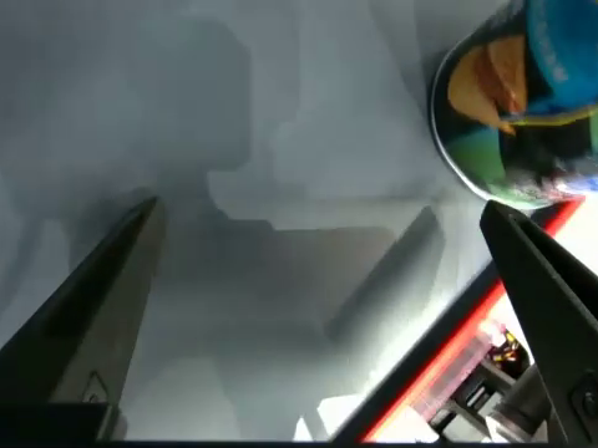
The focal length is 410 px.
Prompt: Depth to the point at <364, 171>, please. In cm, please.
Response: about 14.6 cm

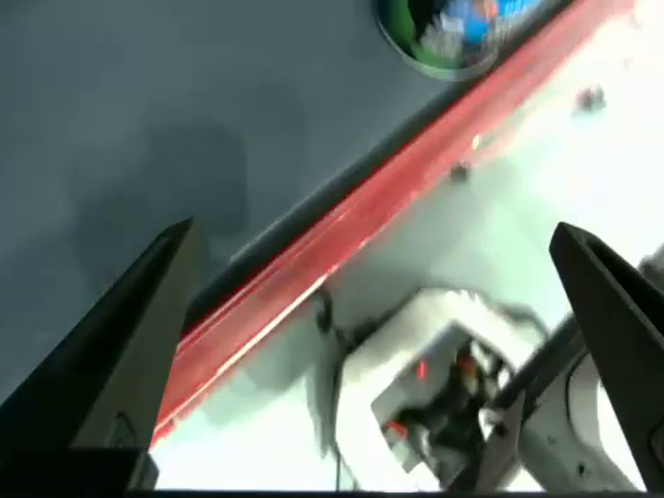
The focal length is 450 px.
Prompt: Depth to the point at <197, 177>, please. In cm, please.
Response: about 19.1 cm

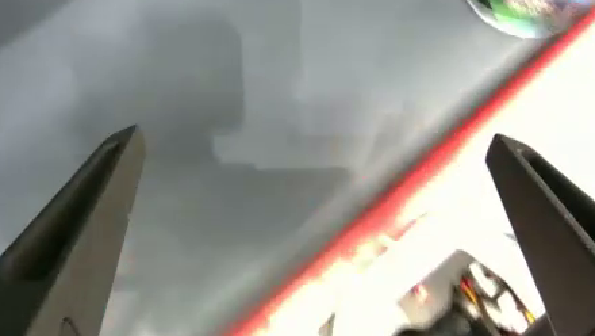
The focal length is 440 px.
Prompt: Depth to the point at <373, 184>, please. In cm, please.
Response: about 18.7 cm

